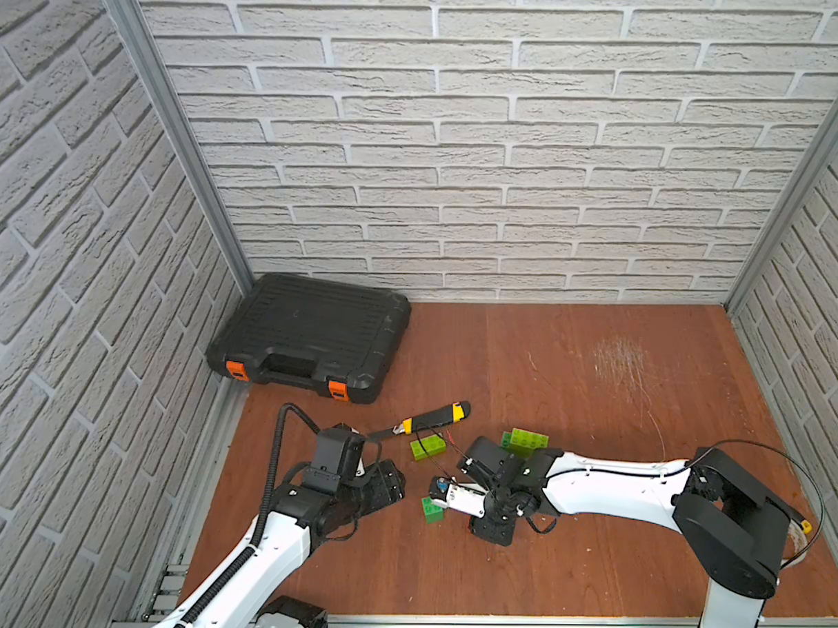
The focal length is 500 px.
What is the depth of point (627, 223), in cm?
110.6
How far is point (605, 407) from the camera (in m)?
1.056
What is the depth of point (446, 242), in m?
1.146
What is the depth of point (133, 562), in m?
0.832
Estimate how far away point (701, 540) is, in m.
0.468
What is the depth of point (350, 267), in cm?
119.3
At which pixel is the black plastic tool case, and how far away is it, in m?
(295, 330), 1.079 m
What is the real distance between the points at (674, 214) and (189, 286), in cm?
101.9
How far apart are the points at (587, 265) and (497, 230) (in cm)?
23.8
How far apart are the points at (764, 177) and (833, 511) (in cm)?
66.6
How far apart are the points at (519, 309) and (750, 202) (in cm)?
54.6
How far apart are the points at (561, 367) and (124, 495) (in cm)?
84.1
